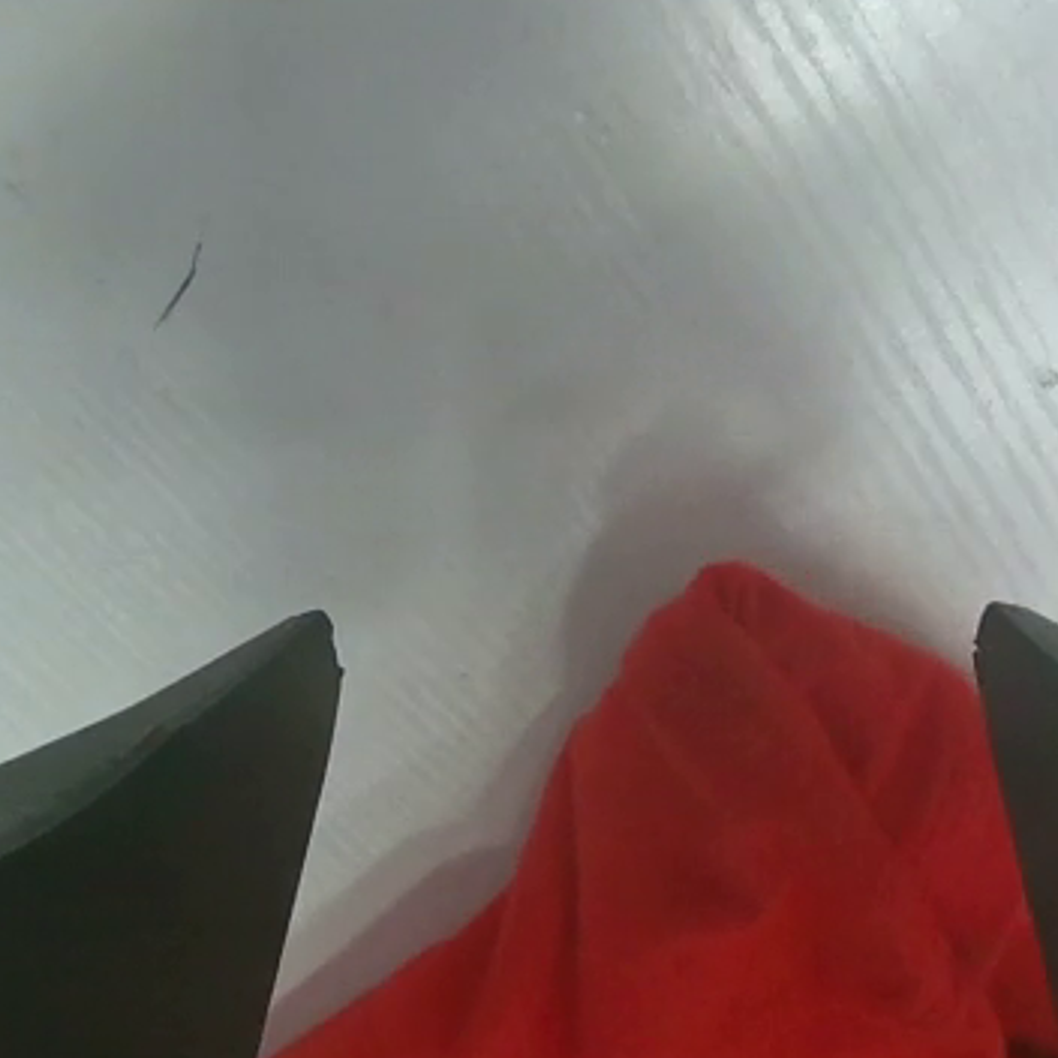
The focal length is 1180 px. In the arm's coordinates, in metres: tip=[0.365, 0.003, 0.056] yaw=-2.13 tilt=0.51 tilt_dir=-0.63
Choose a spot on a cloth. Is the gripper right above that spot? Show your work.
Cloth: pixel (752, 981)
Spot straight below the gripper: (646, 512)
Offset right in the image ≈ 0.016 m
Offset up in the image ≈ -0.075 m
Image right, in the arm's axes = (cos(yaw), sin(yaw)) = (cos(-2.13), sin(-2.13)) = (-0.531, -0.848)
Image up, in the arm's axes = (-sin(yaw), cos(yaw)) = (0.848, -0.531)
Move = offset right * image right + offset up * image up = 0.016 * (-0.531, -0.848) + (-0.075) * (0.848, -0.531) = (-0.072, 0.026) m
New position = tip + move = (0.365, 0.003) + (-0.072, 0.026) = (0.293, 0.029) m
Length of the move = sqrt((-0.072)^2 + 0.026^2) = 0.077 m
Lined up (within 0.02 m)? 0.077 >= 0.02, so no
